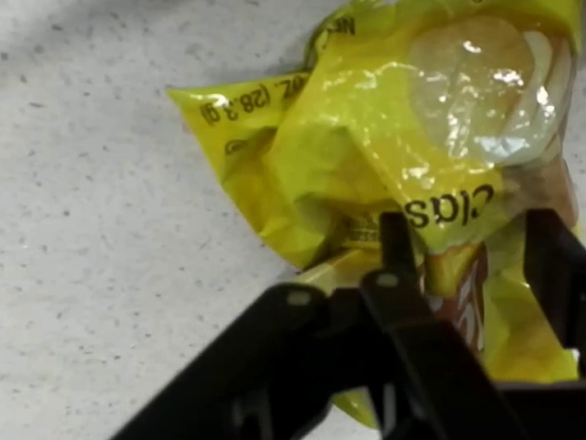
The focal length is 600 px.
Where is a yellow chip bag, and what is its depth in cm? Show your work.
Position in the image: (412, 124)
Opposite edges: (198, 138), (559, 151)
Apparent span = sqrt((559 - 198)**2 + (151 - 138)**2) = 361 px
Actual span ~ 10.0 cm
Distance = focal length * actual span / apparent span = 600 * 10.0 / 361 = 16.6 cm
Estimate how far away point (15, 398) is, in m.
0.222
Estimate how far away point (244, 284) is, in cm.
20.9
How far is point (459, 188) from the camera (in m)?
0.154
